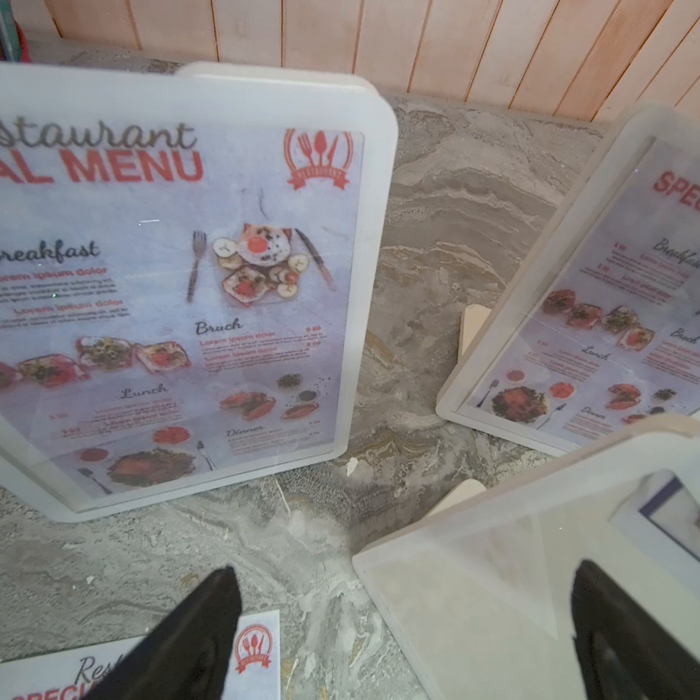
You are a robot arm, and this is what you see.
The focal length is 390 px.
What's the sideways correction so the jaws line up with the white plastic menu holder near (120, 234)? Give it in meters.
left 0.082 m
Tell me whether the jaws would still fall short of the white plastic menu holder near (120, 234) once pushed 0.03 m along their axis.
yep
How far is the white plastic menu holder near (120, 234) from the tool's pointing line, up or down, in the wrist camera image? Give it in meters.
up 0.067 m
